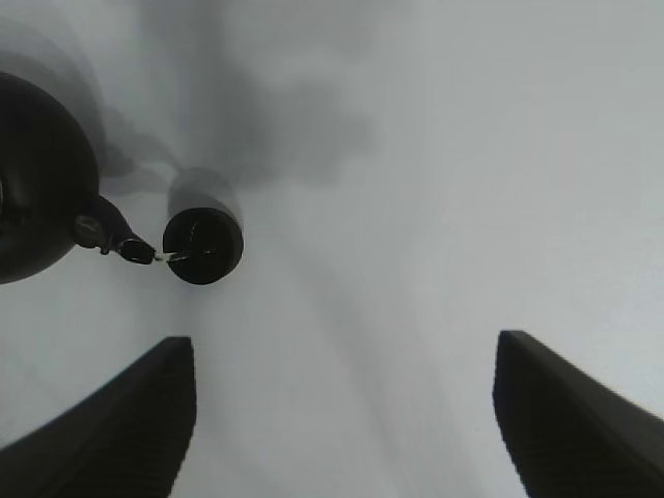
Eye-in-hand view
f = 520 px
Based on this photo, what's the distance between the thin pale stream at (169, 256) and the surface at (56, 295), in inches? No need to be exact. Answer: Roughly 4 in.
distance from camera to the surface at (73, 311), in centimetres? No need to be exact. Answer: Roughly 39 cm.
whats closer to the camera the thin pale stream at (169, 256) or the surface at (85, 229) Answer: The surface at (85, 229).
